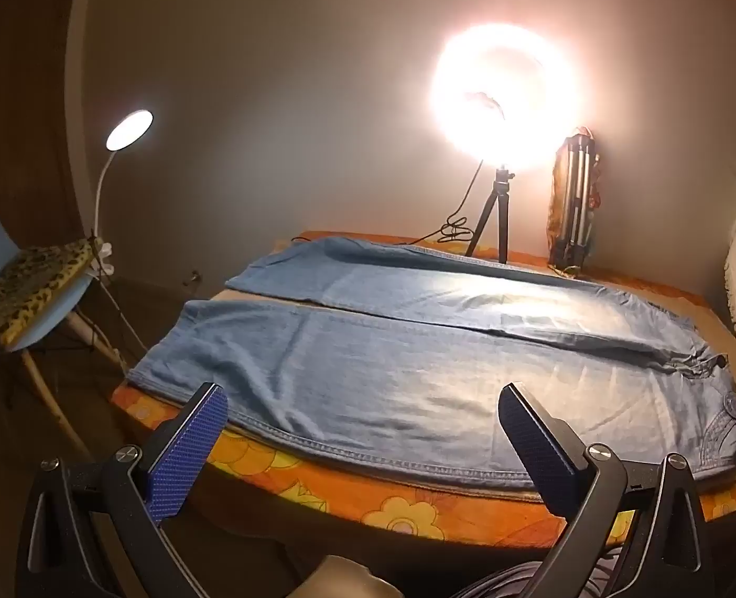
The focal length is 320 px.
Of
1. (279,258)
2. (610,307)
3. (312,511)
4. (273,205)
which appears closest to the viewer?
(312,511)

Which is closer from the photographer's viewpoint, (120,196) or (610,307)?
(610,307)

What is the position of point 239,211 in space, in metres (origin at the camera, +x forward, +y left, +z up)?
(0.890, 0.382, 0.260)

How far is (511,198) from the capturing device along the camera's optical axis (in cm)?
62.1

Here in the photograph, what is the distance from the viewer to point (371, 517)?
0.719 ft

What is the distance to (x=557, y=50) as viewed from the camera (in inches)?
17.04

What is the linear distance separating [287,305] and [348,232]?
1.235 ft

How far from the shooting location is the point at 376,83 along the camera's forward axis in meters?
0.609

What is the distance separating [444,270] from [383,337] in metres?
0.229

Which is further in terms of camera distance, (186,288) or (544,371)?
(186,288)

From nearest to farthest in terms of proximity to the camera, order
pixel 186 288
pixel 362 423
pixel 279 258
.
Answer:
pixel 362 423
pixel 279 258
pixel 186 288

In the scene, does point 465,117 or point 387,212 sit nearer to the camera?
point 465,117

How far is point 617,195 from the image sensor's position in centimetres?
54.7

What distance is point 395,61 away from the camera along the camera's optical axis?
570 millimetres

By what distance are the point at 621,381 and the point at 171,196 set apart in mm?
1292

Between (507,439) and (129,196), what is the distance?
145.3cm

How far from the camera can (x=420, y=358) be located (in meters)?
0.382

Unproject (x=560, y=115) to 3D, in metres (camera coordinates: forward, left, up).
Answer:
(0.484, -0.384, 0.361)

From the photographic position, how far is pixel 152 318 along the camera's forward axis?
1.064 m

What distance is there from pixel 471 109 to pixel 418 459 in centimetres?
54.5

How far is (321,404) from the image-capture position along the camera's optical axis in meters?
0.320

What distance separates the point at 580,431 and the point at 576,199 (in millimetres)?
447

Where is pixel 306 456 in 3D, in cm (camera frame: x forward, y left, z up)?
(26.9, 5.6, -14.5)
